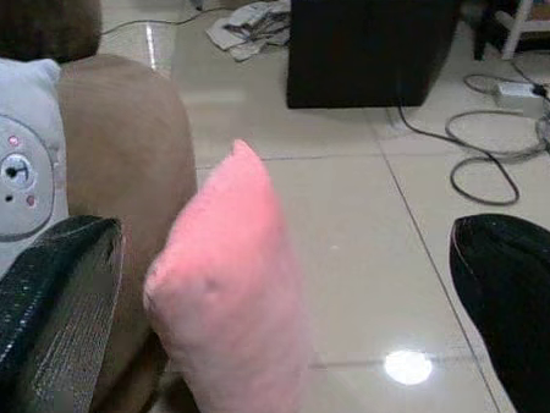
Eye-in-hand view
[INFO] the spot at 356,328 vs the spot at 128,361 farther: spot at 356,328
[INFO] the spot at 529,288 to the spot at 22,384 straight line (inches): 2.9
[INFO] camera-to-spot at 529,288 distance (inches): 3.2
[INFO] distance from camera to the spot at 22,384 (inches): 2.3
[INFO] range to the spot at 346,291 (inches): 34.7
